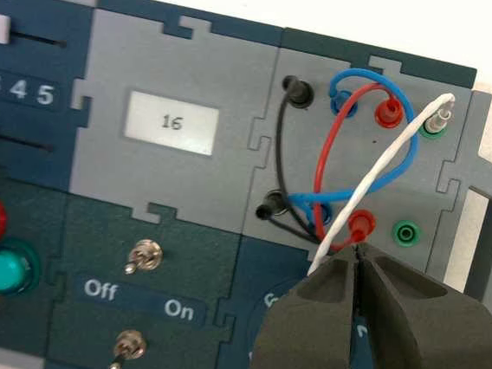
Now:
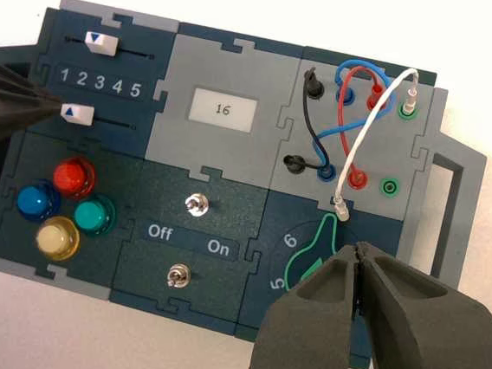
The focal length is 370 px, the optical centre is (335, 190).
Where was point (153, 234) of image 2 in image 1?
[92, 292]
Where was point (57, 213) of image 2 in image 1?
out of view
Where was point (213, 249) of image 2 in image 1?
[172, 311]
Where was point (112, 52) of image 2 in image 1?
[2, 38]
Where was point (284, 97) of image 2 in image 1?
[257, 105]
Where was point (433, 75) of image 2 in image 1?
[471, 72]
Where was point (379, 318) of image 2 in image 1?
on the gripper
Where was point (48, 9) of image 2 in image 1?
out of view
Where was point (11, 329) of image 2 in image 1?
out of view
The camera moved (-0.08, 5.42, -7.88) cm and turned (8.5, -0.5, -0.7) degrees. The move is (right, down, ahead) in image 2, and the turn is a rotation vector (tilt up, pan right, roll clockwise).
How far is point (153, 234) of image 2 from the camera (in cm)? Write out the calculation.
In image 1: (92, 292)
Lens distortion: small
Corrected for the turn = (92, 292) rotated by (-8.5, 0.5, 0.7) degrees = (82, 350)
Disparity in y = 350 - 234 = 116 px
Pixels from centre = 350 - 190 = 160 px
Depth = (focal length * move down - pixels from centre * move ahead) / disparity = (370 * 5.42 - 160 * (-7.88)) / 116 = (2005.4 - (-1260.8)) / 116 = 3266.2 / 116 = 28.2 cm
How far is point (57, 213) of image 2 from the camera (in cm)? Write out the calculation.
In image 1: out of view, so can't triangulate
Estimated depth ≈ 28.7 cm
